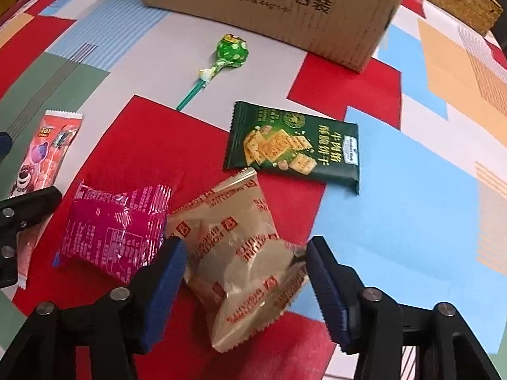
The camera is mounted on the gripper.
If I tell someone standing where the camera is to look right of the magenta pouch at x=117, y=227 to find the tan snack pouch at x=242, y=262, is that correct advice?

yes

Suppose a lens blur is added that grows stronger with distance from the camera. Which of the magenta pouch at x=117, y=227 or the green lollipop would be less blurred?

the magenta pouch

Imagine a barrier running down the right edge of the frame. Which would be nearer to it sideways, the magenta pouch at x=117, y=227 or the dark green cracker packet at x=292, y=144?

the dark green cracker packet

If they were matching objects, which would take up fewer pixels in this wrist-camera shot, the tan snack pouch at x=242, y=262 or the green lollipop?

the green lollipop

